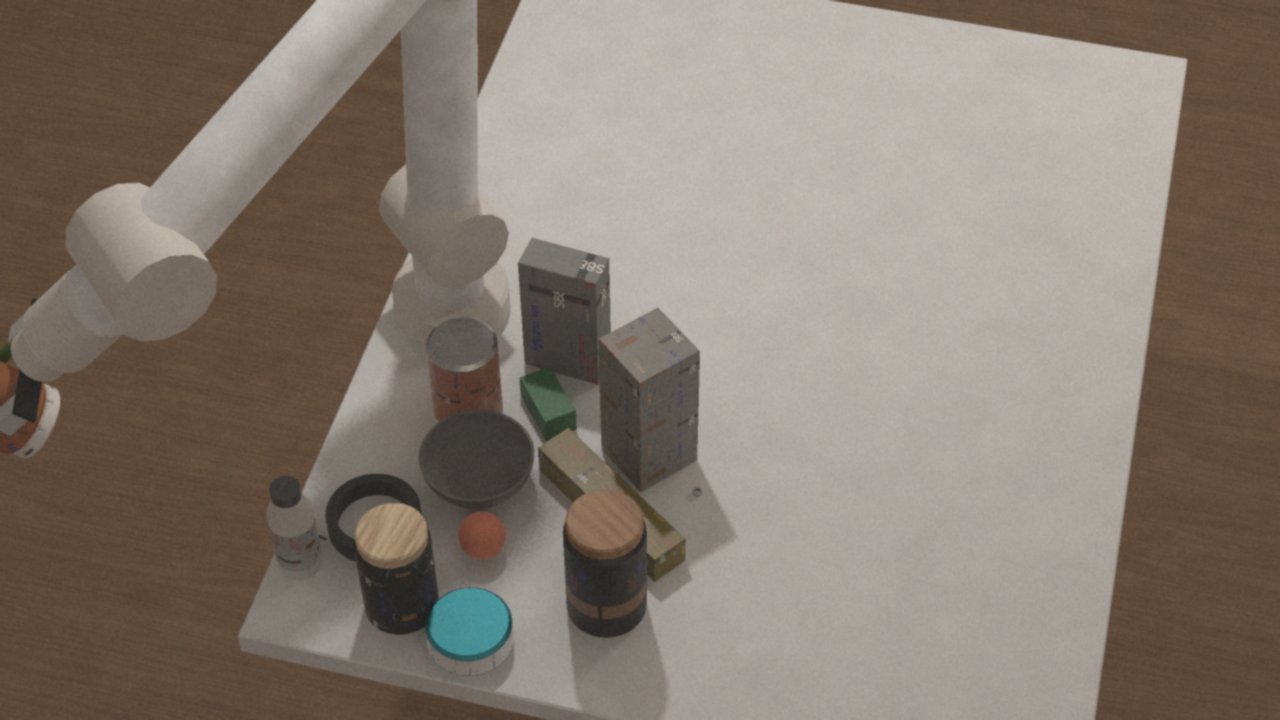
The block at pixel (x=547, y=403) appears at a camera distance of 2.28 m.
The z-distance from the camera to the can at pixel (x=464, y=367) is 2.21 m.
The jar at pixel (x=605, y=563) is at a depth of 2.03 m.
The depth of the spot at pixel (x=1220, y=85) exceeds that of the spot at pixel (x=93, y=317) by 1.80 m.
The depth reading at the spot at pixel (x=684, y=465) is 2.26 m.
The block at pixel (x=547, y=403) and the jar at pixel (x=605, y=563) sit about 0.30 m from each other.
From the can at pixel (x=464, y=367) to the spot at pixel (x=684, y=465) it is 0.25 m.
